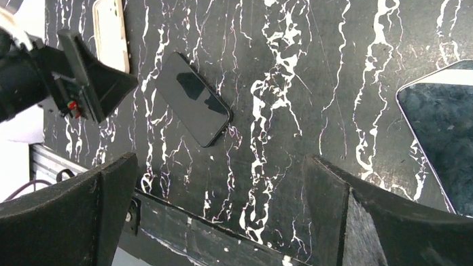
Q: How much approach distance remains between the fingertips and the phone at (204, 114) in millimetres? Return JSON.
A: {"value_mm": 206}
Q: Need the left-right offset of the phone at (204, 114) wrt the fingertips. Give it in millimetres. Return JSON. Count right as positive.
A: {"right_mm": -32}
